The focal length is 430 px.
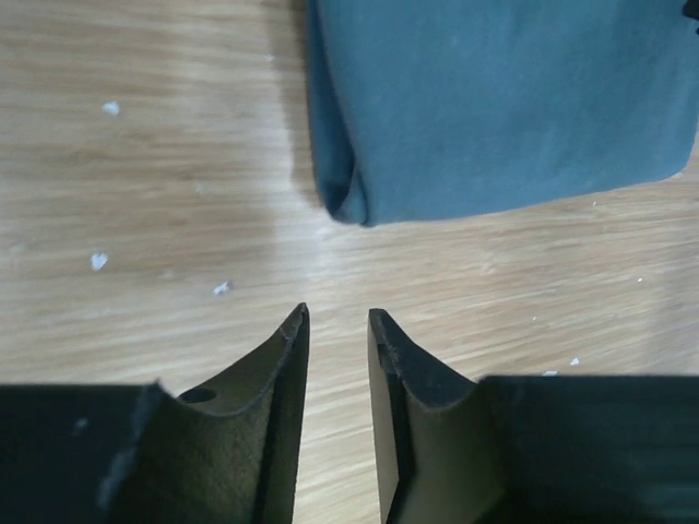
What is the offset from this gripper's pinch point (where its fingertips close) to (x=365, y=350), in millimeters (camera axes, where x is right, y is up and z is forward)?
(11, -27, 77)

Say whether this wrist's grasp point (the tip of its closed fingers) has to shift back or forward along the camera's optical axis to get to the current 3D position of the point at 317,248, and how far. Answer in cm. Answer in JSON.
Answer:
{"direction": "forward", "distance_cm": 4.4}

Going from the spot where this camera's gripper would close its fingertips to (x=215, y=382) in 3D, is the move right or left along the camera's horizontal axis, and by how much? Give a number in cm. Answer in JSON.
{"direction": "left", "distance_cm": 2.3}

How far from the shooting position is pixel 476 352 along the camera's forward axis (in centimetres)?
26.8

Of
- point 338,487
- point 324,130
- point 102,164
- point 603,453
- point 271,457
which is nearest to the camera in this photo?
point 603,453

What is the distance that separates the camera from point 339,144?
16.5 cm

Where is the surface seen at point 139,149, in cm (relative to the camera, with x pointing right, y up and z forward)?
(-7.4, 4.0, 14.8)

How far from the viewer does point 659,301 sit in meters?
0.353

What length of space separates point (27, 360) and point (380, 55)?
167 millimetres

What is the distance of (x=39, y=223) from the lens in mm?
142

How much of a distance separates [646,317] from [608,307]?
0.061 meters

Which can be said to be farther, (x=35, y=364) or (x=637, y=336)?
(x=637, y=336)

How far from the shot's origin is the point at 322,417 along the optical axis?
0.750ft

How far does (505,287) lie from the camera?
25.9 centimetres

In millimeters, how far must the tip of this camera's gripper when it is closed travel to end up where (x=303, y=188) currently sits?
61

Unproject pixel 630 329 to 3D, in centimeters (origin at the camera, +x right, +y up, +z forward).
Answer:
(22.9, -5.3, 34.7)

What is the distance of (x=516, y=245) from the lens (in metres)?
0.251

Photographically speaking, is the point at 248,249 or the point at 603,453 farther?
the point at 248,249

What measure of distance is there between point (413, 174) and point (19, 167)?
134mm

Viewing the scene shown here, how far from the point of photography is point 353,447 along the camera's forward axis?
9.73 inches

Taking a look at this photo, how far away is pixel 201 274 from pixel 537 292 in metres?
0.208

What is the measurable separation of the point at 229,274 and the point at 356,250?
59 millimetres

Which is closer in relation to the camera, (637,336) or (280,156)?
(280,156)

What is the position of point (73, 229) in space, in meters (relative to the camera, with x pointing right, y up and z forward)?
(-0.096, 0.012, 0.147)

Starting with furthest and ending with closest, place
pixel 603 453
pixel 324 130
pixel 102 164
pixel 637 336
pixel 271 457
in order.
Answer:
pixel 637 336 > pixel 324 130 > pixel 102 164 > pixel 271 457 > pixel 603 453

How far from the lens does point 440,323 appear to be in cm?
24.5

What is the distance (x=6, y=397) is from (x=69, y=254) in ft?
0.452
